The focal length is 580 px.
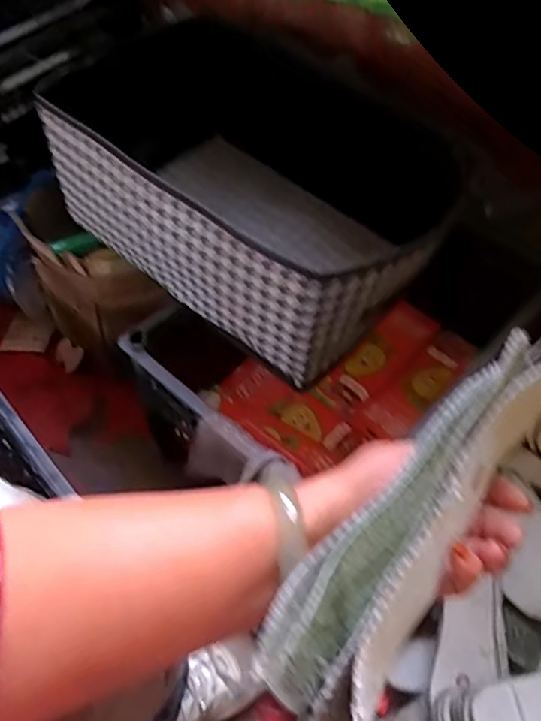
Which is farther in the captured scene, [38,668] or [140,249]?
[140,249]

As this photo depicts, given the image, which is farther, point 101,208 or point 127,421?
point 127,421

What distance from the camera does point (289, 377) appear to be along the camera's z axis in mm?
649

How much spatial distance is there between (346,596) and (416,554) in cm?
3.9

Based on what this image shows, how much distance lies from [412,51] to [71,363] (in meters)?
0.705

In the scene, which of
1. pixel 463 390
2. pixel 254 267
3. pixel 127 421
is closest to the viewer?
pixel 463 390

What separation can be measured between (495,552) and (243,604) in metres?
0.131

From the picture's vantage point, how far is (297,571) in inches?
10.59

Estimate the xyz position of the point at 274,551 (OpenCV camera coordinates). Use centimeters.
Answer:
(0.2, 9.3, 28.1)

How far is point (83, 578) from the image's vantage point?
0.810 ft

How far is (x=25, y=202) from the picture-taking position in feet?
2.704

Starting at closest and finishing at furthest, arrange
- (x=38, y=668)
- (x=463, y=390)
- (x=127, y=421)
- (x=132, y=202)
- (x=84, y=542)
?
1. (x=38, y=668)
2. (x=84, y=542)
3. (x=463, y=390)
4. (x=132, y=202)
5. (x=127, y=421)

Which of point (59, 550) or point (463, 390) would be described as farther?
point (463, 390)

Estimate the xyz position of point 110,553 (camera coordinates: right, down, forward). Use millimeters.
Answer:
(-71, 86, 257)

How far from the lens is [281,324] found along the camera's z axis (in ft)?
1.910

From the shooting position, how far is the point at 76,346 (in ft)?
3.210

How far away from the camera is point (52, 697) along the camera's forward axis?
0.794ft

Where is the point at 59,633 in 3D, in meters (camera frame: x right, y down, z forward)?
(-0.086, 0.112, 0.236)

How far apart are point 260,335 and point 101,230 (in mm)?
258

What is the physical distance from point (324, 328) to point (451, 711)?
1.389 feet

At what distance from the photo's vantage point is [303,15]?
2.538 ft

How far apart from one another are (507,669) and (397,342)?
463mm

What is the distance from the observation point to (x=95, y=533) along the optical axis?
0.262 meters
